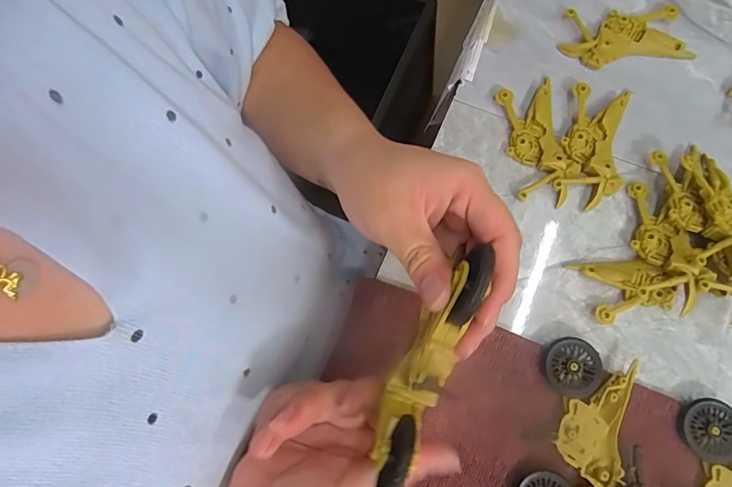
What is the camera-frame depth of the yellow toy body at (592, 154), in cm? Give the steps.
Edge pixels: (580, 81), (559, 207)
True size across the view: about 9.7 cm
Size in pixels = sqrt((580 - 559)^2 + (207 - 81)^2) = 128 px
Focal length: about 460 px
Distance = focal length * true size / size in pixels = 460 * 9.7 / 128 = 34.9 cm
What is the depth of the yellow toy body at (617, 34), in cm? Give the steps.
Edge pixels: (556, 47), (685, 43)
True size across the view: about 10.6 cm
Size in pixels = sqrt((685 - 556)^2 + (47 - 43)^2) = 129 px
Distance = focal length * true size / size in pixels = 460 * 10.6 / 129 = 37.8 cm
